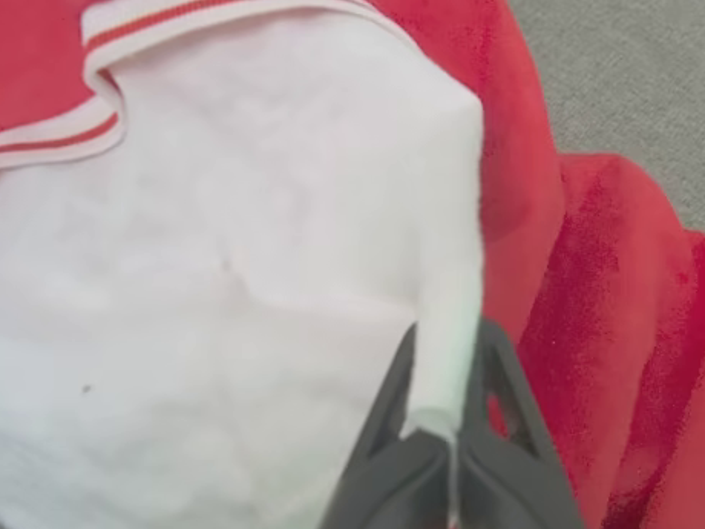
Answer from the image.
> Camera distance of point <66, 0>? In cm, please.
Estimated at 17 cm.
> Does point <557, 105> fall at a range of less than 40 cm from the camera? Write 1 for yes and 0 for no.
1
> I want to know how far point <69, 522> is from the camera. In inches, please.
I'd say 6 in.
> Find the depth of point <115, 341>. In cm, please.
About 14 cm.
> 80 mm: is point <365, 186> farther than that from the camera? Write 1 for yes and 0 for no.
1
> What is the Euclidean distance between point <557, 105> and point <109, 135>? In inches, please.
The distance is about 6 in.
